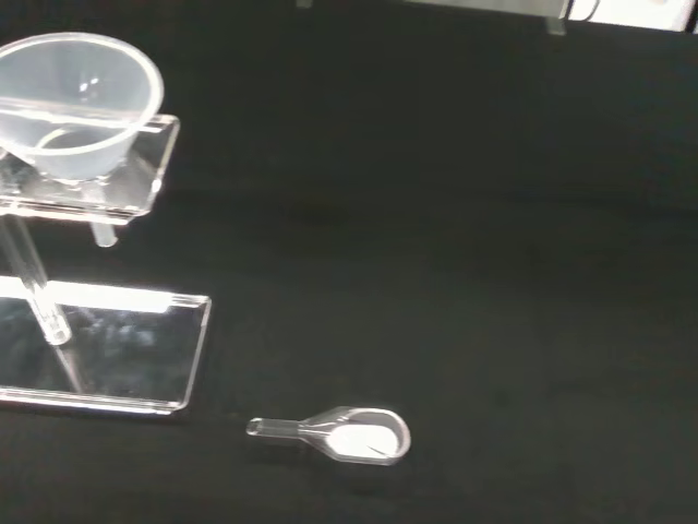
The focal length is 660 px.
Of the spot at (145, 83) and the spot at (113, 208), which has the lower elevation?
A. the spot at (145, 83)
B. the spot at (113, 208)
B.
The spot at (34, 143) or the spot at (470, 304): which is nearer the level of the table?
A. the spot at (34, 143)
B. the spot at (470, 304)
B.
